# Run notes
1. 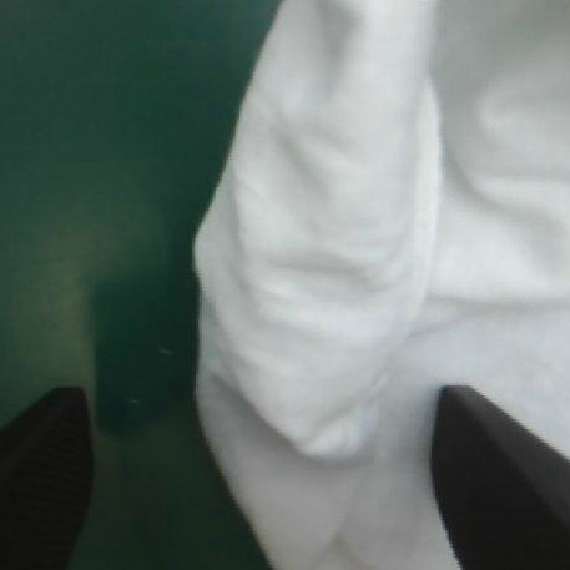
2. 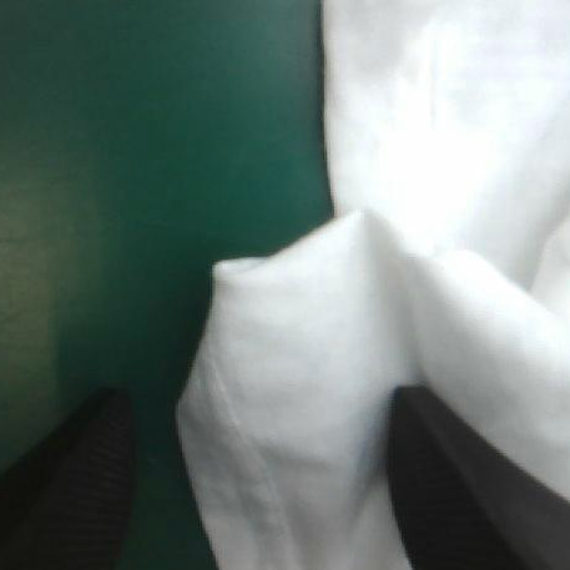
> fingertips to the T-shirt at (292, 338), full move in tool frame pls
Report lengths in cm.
0.4 centimetres to the right, 2.2 centimetres up, 0.4 centimetres back
